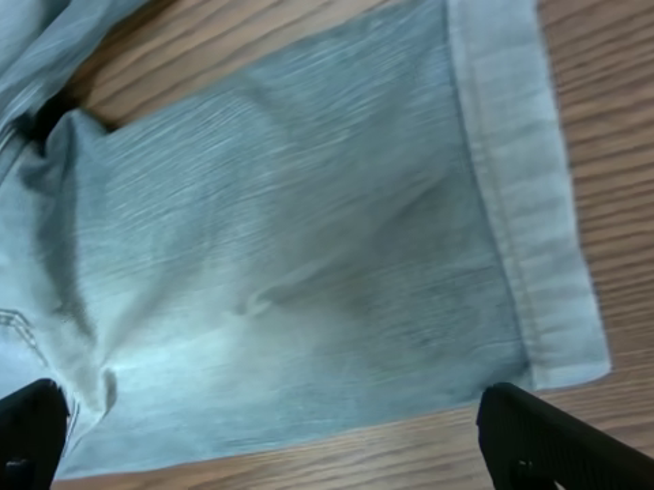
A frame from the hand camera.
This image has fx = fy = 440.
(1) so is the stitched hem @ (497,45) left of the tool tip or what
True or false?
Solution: False
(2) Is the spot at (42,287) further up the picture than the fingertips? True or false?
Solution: True
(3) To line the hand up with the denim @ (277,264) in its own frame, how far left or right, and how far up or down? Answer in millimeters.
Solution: Right: 2 mm / down: 42 mm
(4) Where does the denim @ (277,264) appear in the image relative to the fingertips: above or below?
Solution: Above
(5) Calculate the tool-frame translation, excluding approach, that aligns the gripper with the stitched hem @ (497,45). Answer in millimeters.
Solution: Right: 100 mm / up: 70 mm
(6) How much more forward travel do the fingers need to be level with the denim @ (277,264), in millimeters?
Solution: 147 mm
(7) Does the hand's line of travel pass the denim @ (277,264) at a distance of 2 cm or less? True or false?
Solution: False
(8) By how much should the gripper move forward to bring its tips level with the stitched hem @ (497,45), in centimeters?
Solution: 14.2 cm
